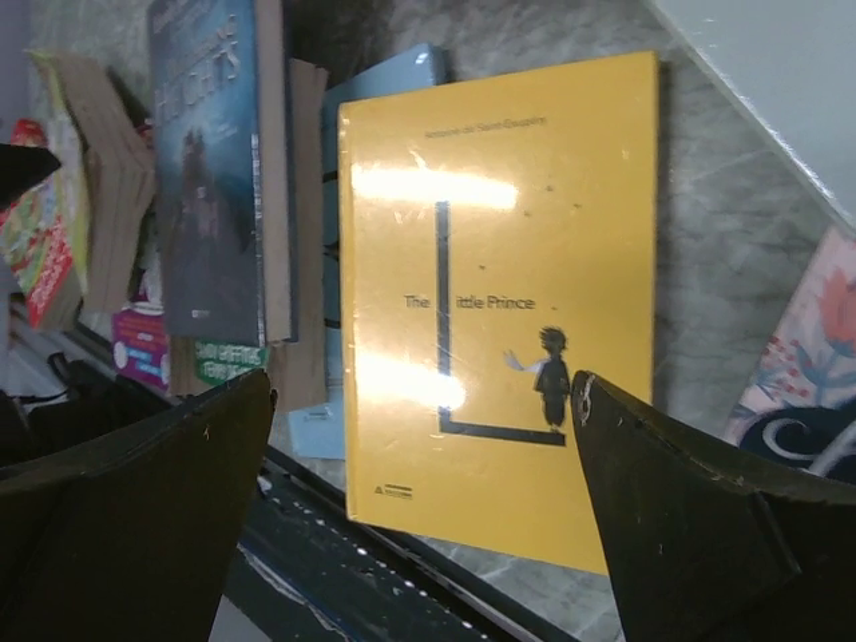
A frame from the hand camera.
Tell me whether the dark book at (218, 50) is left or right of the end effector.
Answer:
Left, I think.
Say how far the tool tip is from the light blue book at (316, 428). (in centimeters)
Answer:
My estimate: 20.0 centimeters.
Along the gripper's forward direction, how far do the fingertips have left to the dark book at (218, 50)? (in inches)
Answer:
7.8 inches from the fingertips.
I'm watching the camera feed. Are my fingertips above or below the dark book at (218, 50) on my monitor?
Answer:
In the frame, the fingertips are below the dark book at (218, 50).
